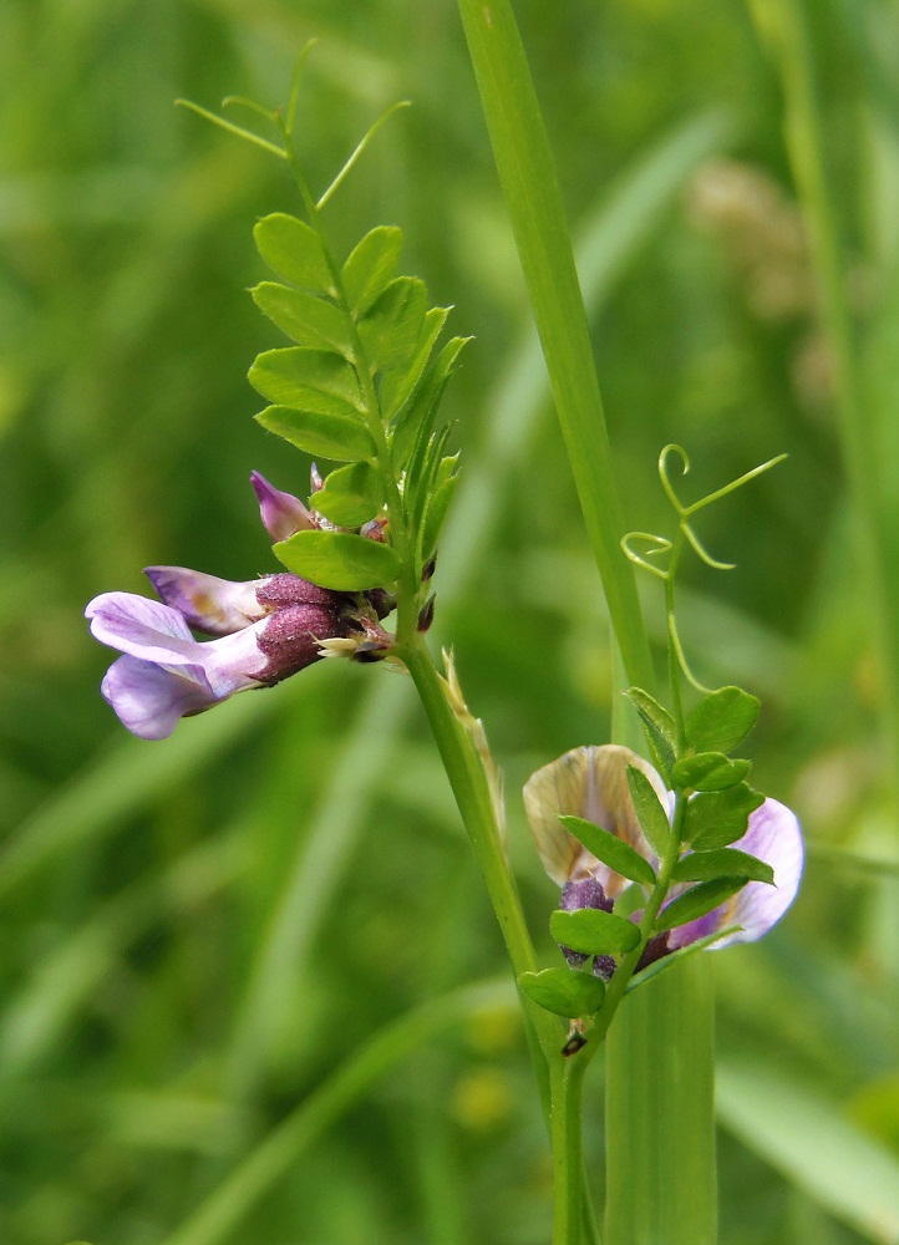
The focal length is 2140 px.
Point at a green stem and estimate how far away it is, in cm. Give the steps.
Pixel: (478, 817)
Edges: (415, 638), (557, 1045)
Span in the image = √((557 - 415)² + (1045 - 638)²) = 431 px
Physical span ≈ 2.6 cm
Distance = focal length · physical span / span in the image = 2140 · 2.6 / 431 = 12.9 cm
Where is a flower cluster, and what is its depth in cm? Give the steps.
Pixel: (234, 624)
Edges: (102, 684), (379, 537)
Span in the image = √((379 - 102)² + (684 - 537)²) = 314 px
Physical span ≈ 2.0 cm
Distance = focal length · physical span / span in the image = 2140 · 2.0 / 314 = 13.6 cm
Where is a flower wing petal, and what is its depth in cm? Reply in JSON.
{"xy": [756, 895], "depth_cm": 13.5}
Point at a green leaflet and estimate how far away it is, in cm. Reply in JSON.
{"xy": [423, 405], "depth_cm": 13.1}
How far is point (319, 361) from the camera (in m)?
0.13
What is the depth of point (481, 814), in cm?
12.9
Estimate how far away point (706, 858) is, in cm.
12.8
